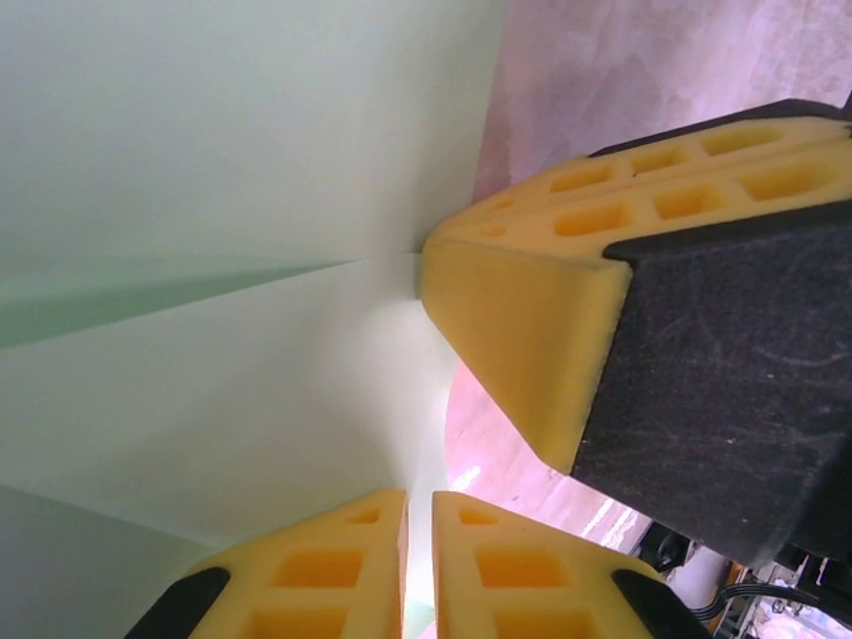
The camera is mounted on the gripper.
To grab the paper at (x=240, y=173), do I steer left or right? The paper at (x=240, y=173)? left.
